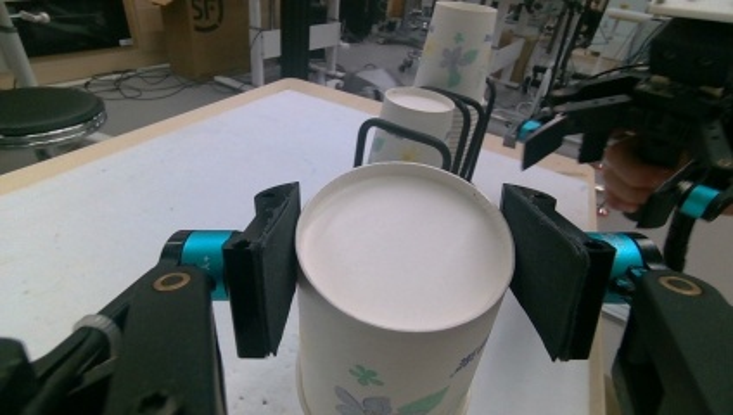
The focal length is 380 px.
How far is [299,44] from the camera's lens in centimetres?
138.8

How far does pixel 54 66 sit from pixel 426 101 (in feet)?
8.654

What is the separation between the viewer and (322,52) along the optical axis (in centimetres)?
292.4

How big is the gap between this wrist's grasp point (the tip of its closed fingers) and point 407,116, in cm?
16.7

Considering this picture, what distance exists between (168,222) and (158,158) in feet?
0.411

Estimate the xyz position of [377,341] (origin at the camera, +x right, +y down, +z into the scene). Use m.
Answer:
(0.002, 0.029, 0.080)

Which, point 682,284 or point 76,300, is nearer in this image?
point 682,284

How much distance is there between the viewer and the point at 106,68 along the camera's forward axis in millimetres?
2296

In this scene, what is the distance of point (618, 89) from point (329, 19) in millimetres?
2725

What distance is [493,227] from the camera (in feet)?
0.324

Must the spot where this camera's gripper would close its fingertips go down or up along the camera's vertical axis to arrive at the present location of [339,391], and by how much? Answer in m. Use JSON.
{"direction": "down", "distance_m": 0.040}

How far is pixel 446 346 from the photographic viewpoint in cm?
8.2

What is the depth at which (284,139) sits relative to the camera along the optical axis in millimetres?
503

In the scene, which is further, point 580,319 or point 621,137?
point 621,137

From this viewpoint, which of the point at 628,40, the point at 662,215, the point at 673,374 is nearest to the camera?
the point at 673,374

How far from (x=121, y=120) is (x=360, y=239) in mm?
2169

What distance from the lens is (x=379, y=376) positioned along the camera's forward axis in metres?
0.086

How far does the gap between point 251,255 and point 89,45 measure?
2.858 meters

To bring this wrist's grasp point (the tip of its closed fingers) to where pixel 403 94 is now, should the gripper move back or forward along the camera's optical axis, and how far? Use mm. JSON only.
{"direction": "forward", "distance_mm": 173}

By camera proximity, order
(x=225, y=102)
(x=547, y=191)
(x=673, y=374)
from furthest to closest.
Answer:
(x=225, y=102)
(x=547, y=191)
(x=673, y=374)

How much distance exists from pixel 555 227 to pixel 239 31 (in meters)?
2.758

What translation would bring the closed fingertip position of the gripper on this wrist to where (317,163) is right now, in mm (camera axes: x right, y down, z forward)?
(-70, -62, 347)

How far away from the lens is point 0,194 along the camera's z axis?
13.54 inches

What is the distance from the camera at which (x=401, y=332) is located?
0.078 meters

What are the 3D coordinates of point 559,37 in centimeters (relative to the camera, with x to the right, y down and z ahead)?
(83.7, -74.1, 162.0)

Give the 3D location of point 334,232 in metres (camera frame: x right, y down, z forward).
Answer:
(-0.008, 0.006, 0.097)

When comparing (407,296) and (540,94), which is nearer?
(407,296)
